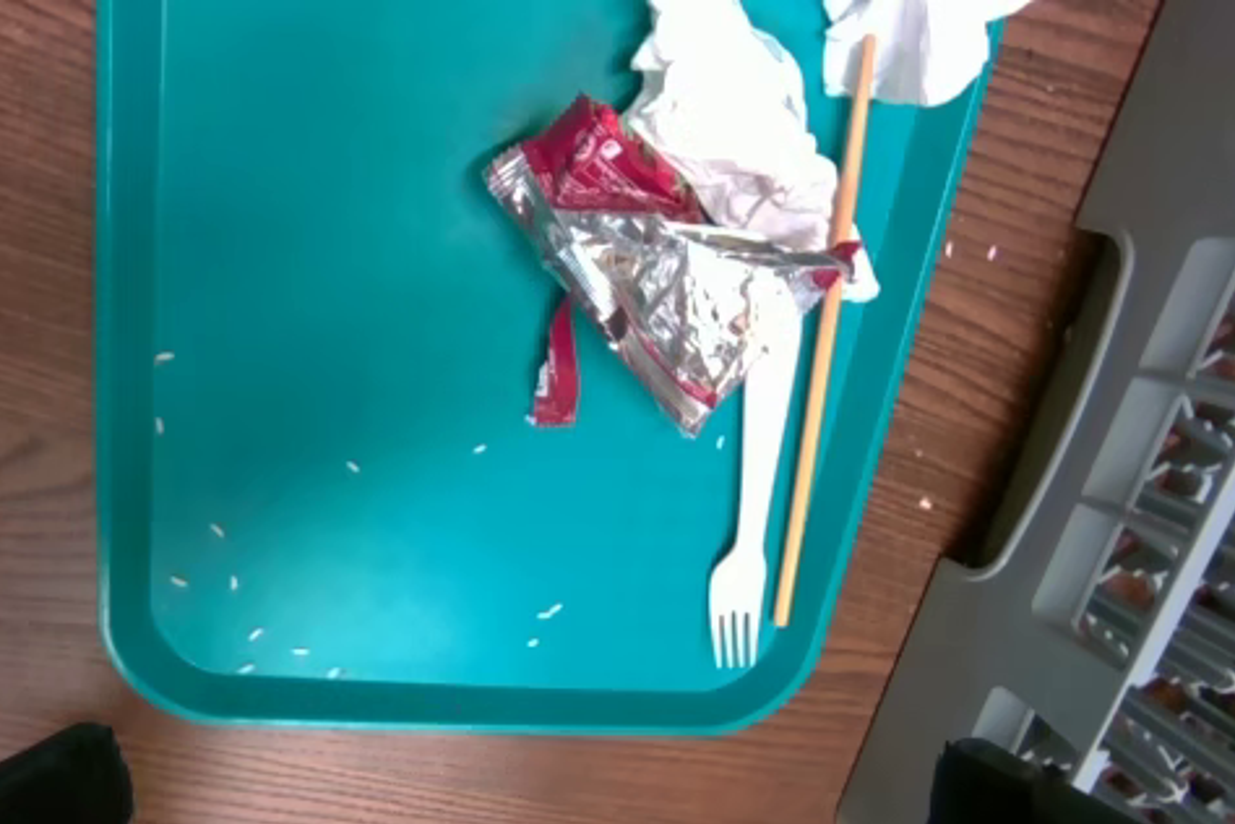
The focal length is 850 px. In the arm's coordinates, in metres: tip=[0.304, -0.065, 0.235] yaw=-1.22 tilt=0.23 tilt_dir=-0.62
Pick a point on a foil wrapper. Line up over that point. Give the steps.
Foil wrapper: pixel (689, 288)
Where the gripper would land: (408, 359)
Gap right in the picture ≈ 0.097 m
Gap up in the picture ≈ 0.029 m
Picture right, in the arm's axes = (cos(yaw), sin(yaw)) = (cos(-1.22), sin(-1.22)) = (0.344, -0.939)
Picture up, in the arm's axes = (-sin(yaw), cos(yaw)) = (0.939, 0.344)
Move = gap right × picture right + gap up × picture up = 0.097 × (0.344, -0.939) + 0.029 × (0.939, 0.344) = (0.061, -0.081) m
Goal = tip + move = (0.304, -0.065) + (0.061, -0.081) = (0.365, -0.146) m
Length of the move = √(0.061² + (-0.081)²) = 0.101 m
Lined up before the move (within 0.02 m)? 0.101 ≥ 0.02, so no
